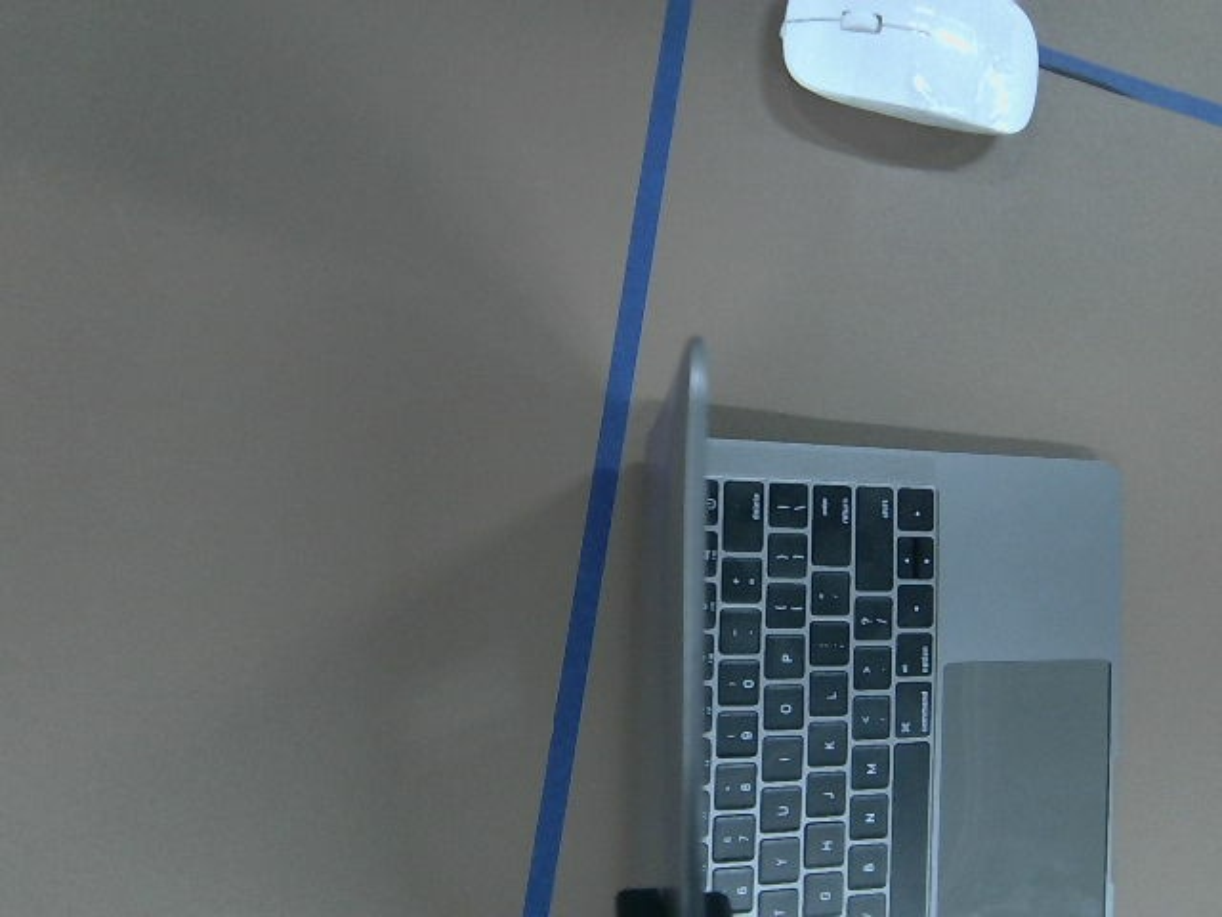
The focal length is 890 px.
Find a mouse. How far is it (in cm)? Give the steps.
Pixel: (951, 65)
Edges: (787, 67), (1037, 67)
Apparent span = 1037 - 787 = 250 px
Physical span: about 10.6 cm
Distance = focal length * physical span / apparent span = 890 * 10.6 / 250 = 37.7 cm
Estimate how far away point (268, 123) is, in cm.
32.6
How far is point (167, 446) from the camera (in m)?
0.315
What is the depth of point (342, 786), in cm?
32.2
